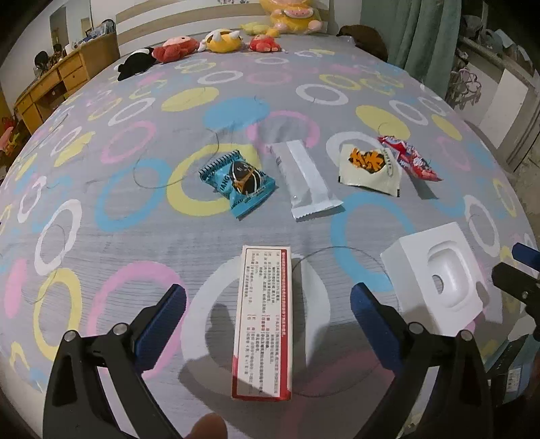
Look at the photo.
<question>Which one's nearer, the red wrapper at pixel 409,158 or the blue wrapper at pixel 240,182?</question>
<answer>The blue wrapper</answer>
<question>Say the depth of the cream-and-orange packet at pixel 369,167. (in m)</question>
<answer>0.210m</answer>
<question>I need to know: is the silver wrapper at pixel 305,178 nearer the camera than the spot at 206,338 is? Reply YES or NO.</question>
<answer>NO</answer>
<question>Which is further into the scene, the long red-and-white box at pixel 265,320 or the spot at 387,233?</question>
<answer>The spot at 387,233</answer>
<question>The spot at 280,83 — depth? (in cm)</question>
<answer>35.0cm</answer>
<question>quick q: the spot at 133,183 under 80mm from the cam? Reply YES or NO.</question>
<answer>NO</answer>
